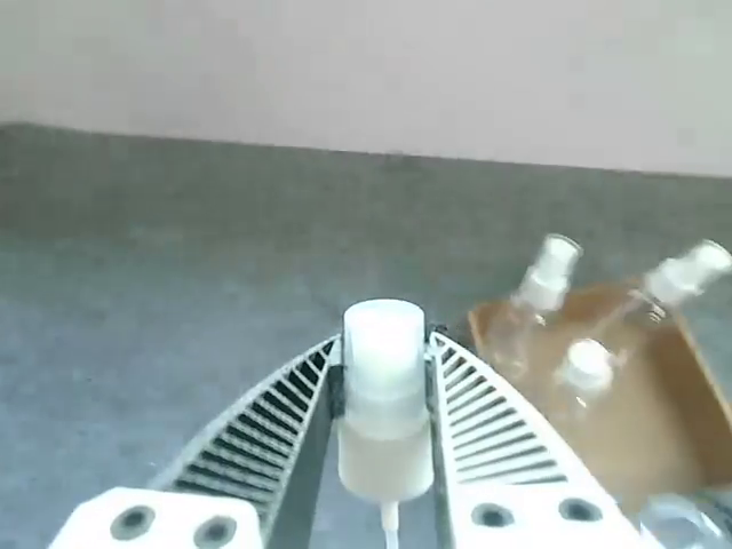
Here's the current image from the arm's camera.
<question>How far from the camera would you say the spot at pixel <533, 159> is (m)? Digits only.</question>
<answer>0.515</answer>
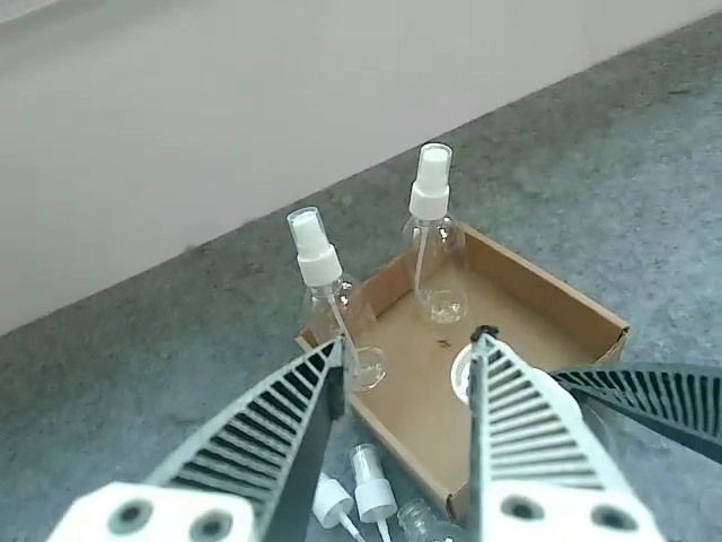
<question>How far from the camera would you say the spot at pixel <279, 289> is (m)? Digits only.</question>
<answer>0.419</answer>
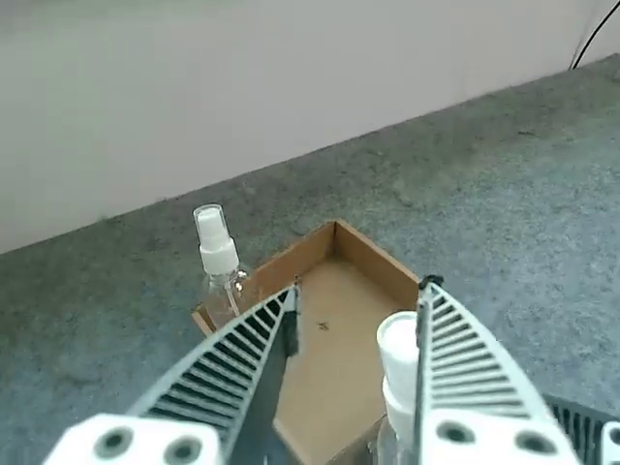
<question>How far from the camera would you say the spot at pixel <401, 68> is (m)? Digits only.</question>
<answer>0.518</answer>
